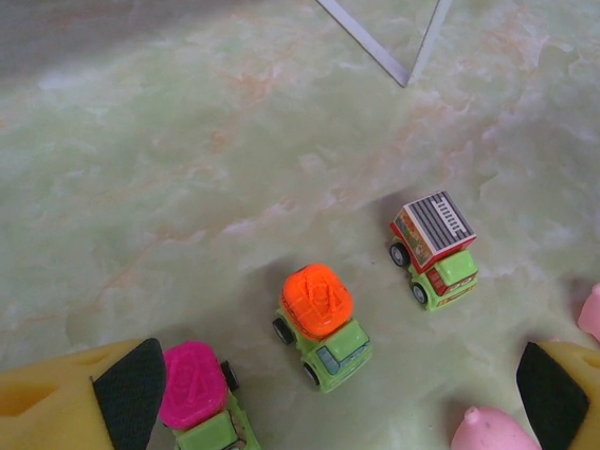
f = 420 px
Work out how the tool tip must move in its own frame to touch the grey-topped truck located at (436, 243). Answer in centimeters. The TCP reaches the grey-topped truck located at (436, 243) after a tool-frame translation of 4.3 cm to the right, 3.7 cm down and 9.2 cm forward.
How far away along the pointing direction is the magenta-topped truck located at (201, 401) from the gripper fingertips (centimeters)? The magenta-topped truck located at (201, 401) is 2.6 cm ahead.
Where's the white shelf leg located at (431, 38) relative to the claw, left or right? From what I can see, right.
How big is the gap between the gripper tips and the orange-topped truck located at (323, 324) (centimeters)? About 7.7 cm straight-line.
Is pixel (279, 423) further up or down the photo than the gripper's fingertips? In the photo, pixel (279, 423) appears further down.
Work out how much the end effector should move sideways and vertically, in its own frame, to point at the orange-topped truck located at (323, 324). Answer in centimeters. The in-plane displacement from the gripper axis to the orange-topped truck located at (323, 324) amounts to 0.8 cm to the left and 5.3 cm down.
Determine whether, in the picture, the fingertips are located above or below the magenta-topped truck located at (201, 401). In the picture, the fingertips are above the magenta-topped truck located at (201, 401).
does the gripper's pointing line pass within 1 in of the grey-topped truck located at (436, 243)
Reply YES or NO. NO.
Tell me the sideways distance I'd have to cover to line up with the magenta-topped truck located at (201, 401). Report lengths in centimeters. Roughly 5.1 cm to the left.
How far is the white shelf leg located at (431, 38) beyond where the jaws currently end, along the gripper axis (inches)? Still 8.2 in.
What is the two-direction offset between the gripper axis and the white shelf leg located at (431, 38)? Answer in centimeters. The alignment correction needed for the white shelf leg located at (431, 38) in the gripper frame is 5.2 cm to the right and 3.7 cm up.
